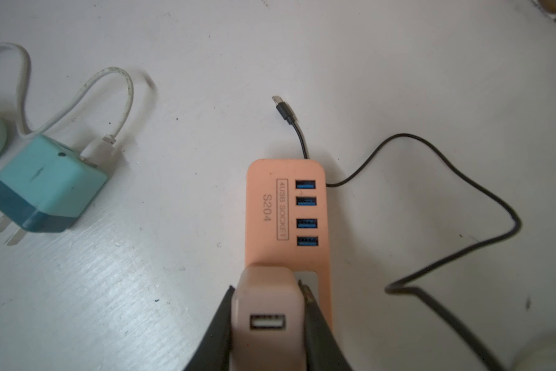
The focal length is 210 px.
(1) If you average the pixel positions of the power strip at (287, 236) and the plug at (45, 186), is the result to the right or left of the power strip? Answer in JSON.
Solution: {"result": "left"}
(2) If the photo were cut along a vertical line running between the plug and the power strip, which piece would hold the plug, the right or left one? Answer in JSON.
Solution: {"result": "left"}
